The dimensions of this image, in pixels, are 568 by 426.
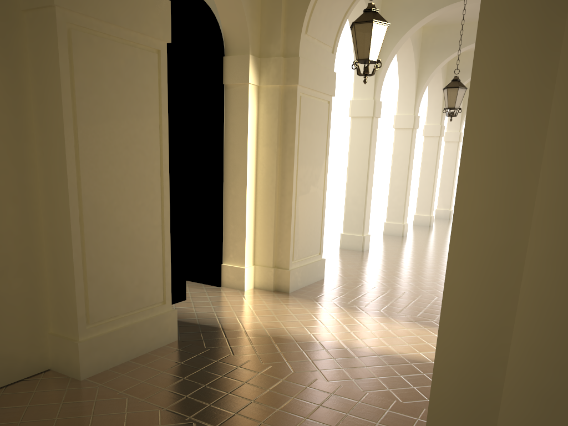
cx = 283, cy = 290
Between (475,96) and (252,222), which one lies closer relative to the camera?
(475,96)

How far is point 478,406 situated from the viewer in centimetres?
313

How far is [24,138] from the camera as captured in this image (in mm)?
4701

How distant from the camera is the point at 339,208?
2637 cm

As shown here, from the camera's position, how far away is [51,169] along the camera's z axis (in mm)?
4755

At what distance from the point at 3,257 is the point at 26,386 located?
4.38ft

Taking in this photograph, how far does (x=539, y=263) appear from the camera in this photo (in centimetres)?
189

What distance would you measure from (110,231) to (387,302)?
508cm

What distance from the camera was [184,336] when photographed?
21.4 feet

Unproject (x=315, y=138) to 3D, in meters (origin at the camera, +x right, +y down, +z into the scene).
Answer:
(0.58, -2.79, 8.94)

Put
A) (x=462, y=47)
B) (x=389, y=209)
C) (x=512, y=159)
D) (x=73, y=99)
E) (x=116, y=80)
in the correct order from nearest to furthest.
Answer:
(x=512, y=159)
(x=73, y=99)
(x=116, y=80)
(x=462, y=47)
(x=389, y=209)

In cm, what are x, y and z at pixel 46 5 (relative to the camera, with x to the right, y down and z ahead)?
(-210, -252, 430)

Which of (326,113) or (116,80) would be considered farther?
(326,113)

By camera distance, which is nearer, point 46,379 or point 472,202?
point 472,202

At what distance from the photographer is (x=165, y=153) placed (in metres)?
5.73

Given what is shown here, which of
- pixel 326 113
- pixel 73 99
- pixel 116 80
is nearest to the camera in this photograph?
pixel 73 99

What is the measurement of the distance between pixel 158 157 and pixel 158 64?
102 centimetres

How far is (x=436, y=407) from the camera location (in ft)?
10.7

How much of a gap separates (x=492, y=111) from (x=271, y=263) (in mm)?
6356

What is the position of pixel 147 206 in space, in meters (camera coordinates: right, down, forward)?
(-1.58, -0.97, 5.62)

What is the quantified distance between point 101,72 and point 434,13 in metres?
9.78

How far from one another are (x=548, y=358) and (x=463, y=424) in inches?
55.2

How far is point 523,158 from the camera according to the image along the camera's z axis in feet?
8.94
